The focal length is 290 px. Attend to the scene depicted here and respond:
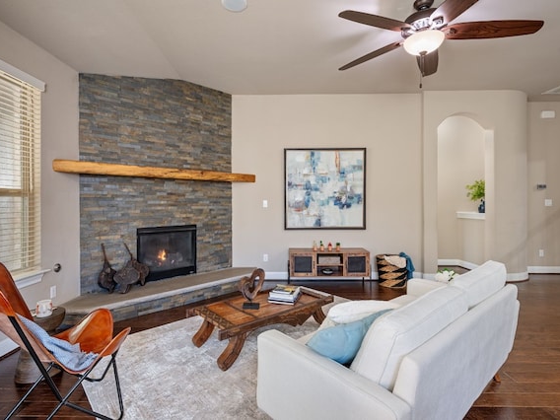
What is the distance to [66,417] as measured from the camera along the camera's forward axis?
167cm

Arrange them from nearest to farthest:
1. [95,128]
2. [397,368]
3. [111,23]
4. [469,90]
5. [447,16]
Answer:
[397,368]
[447,16]
[111,23]
[95,128]
[469,90]

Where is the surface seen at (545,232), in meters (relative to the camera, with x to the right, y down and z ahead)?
(4.55, 0.38, 5.11)

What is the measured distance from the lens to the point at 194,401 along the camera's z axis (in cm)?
178

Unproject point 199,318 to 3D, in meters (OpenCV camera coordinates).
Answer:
(-0.84, 1.14, 3.02)

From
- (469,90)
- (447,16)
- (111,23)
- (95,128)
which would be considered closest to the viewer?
(447,16)

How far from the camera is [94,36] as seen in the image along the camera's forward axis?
109 inches

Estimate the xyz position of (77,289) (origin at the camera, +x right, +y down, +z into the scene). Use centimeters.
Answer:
(-230, 90, 326)

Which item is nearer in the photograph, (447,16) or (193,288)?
(447,16)

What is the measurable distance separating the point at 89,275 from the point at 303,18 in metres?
3.54

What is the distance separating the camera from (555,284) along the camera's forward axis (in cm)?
445

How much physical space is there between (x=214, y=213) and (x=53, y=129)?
2152 millimetres

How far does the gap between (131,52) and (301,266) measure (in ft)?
11.1

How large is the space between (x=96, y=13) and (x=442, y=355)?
3.39 metres

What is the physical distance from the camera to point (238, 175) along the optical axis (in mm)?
4365

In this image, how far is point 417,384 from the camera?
103 cm

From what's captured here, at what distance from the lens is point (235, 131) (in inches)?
181

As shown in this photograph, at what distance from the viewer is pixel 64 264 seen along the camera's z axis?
3111 mm

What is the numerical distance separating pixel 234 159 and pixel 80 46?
7.57 ft

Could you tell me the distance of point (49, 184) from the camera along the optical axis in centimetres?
296

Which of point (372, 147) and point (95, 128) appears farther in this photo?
point (372, 147)

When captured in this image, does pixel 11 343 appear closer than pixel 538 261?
Yes

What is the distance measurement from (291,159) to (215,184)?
49.4 inches
